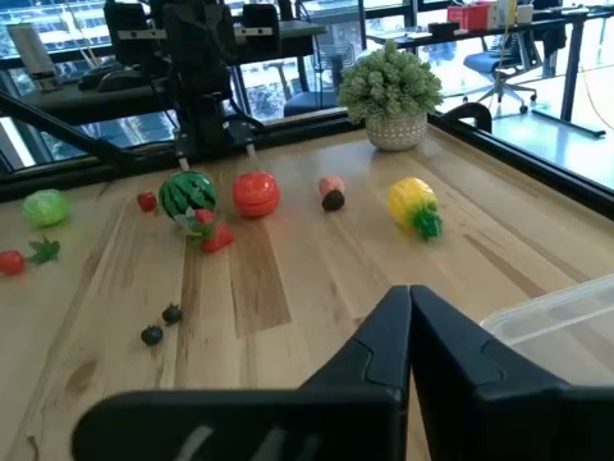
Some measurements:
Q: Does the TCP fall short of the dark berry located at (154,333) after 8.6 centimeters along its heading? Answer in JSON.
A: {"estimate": true}
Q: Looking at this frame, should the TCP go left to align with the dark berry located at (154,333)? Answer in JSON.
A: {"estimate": true}
